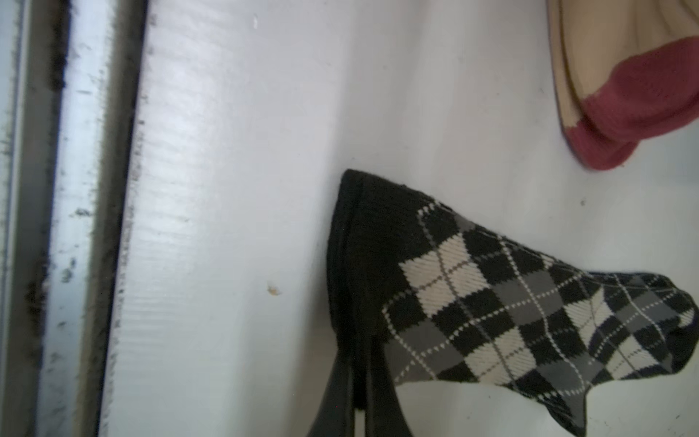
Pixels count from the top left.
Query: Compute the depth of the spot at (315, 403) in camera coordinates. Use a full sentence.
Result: Judging by eye, the spot at (315, 403) is 0.113m from the camera.
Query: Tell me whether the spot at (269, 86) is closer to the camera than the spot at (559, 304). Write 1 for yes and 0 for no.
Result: 1
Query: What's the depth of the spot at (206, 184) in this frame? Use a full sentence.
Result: Judging by eye, the spot at (206, 184) is 0.084m from the camera.
